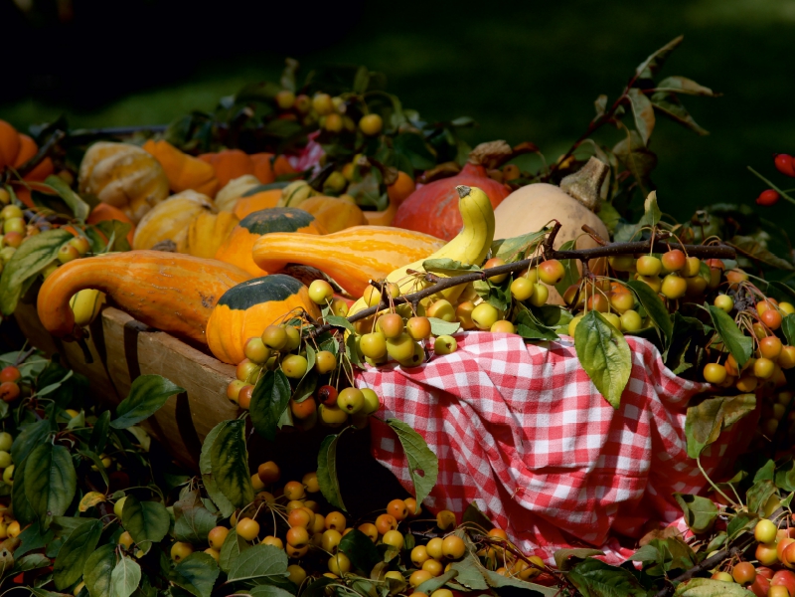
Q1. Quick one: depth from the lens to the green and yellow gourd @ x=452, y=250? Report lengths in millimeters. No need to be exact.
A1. 1021

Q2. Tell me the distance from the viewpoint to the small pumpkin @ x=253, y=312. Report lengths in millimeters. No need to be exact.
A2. 995

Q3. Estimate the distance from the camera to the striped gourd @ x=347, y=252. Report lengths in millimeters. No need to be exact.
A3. 1070

